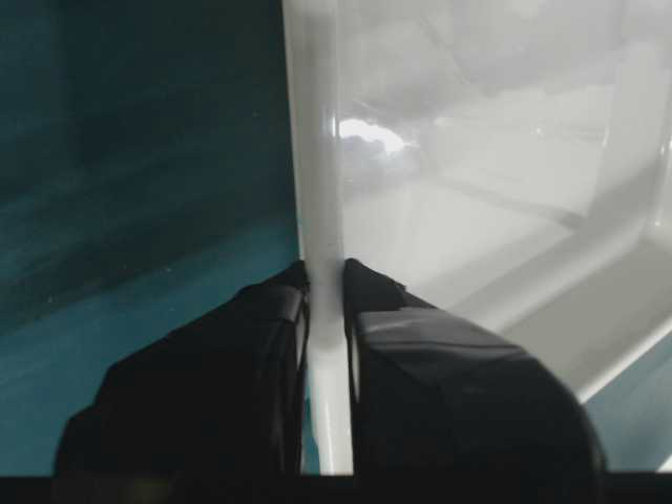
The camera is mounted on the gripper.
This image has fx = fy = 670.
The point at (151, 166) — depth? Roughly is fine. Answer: Depth: 5 in.
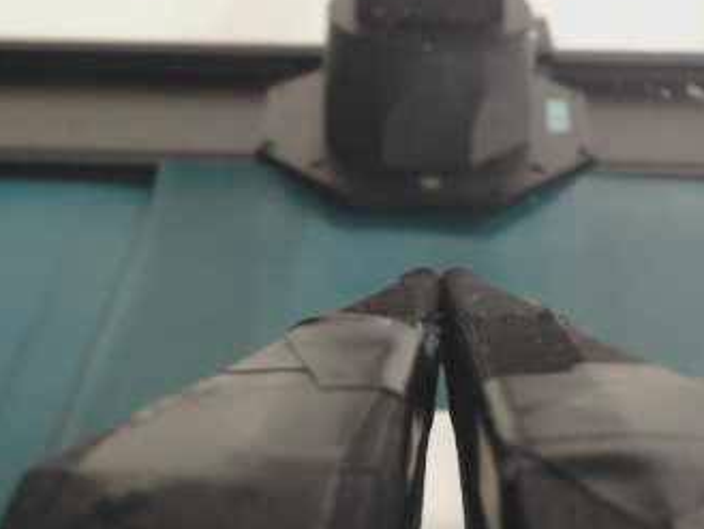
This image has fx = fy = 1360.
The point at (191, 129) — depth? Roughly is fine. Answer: Depth: 33 in.
